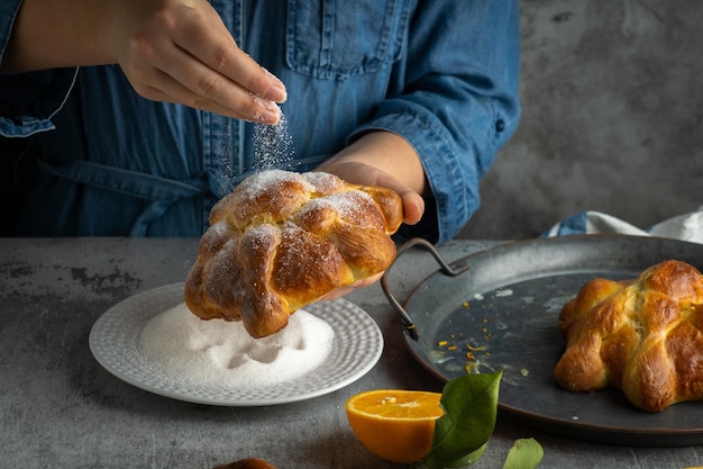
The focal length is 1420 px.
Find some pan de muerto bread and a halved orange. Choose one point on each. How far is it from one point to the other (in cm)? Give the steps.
Pan de muerto bread: pixel (289, 246), depth ~ 100.6 cm
Halved orange: pixel (394, 422), depth ~ 93.2 cm
Gap across the image ~ 13.6 cm
Depth gap = 100.6 - 93.2 = 7.4 cm
Straight-line distance = sqrt(gap across the image**2 + depth gap**2) = sqrt(13.6**2 + 7.4**2) = 15.5 cm
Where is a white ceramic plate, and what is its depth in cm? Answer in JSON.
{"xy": [163, 382], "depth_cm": 101.3}
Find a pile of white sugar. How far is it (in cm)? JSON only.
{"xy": [234, 349], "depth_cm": 105.8}
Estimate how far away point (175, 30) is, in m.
1.002
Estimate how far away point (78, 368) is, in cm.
108.1
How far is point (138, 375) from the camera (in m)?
1.022
